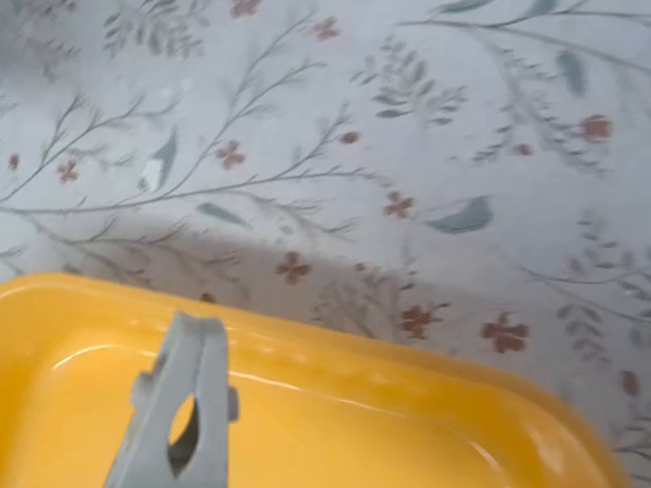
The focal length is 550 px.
[request] Of the two, the spot at x=228, y=151 and the spot at x=479, y=481, which is closest to the camera? Tell me briefly.
[reply] The spot at x=479, y=481, it seems.
[request] At what distance from the camera does the spot at x=400, y=79 appear? Tell me briefly.
[reply] I'd estimate 287 millimetres.
[request] Estimate the true distance between the spot at x=479, y=481 and the spot at x=369, y=259. Tell me briefly.
[reply] Close to 98 millimetres.
[request] What's the range from the camera to the spot at x=520, y=165? Tell me briefly.
[reply] The spot at x=520, y=165 sits about 274 millimetres away.
[request] From this vantage point, how far off is the spot at x=189, y=164? Tell me briefly.
[reply] Close to 278 millimetres.
